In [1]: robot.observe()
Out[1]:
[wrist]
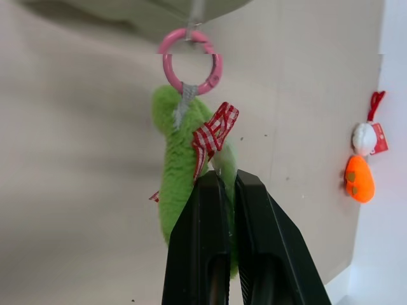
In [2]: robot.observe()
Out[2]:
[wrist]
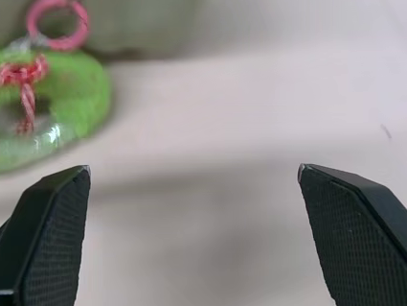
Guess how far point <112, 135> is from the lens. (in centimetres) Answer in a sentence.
The camera is 17.5 centimetres from point <112, 135>.

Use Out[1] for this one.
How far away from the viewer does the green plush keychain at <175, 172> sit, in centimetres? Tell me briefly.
Roughly 9.6 centimetres from the viewpoint.

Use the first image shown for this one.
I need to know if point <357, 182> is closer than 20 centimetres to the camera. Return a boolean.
false

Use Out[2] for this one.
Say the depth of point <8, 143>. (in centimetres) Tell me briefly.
Maybe 15.1 centimetres.

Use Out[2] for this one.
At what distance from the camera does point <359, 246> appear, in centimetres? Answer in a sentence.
Point <359, 246> sits about 7.8 centimetres away.

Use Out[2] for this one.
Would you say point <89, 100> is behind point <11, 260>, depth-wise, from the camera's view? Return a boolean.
true

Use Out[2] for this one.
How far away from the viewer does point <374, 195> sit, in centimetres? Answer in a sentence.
I'd estimate 8.0 centimetres.

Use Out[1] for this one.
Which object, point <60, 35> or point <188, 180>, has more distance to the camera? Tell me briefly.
Probably point <60, 35>.

